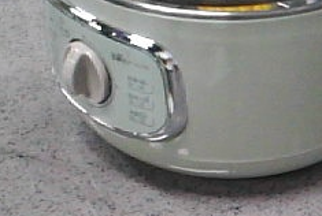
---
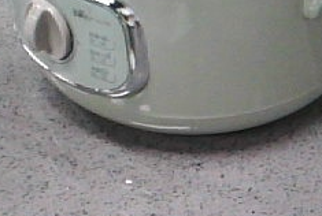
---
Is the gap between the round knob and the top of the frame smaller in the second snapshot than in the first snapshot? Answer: Yes
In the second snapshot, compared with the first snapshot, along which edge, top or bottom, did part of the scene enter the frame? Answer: Bottom
